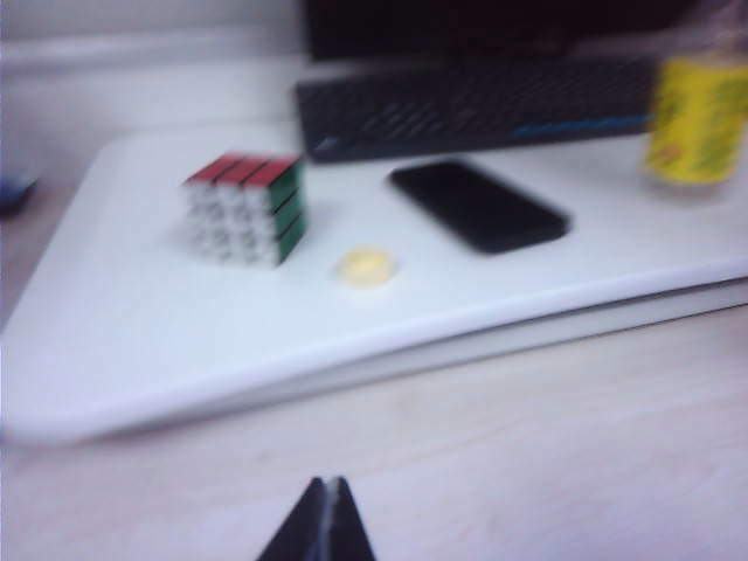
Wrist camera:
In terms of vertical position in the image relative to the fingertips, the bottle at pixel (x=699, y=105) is further up.
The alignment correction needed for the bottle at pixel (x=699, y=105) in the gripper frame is 9.0 inches right and 0.2 inches up.
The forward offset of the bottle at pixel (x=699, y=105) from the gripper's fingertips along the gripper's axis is 12.8 inches.
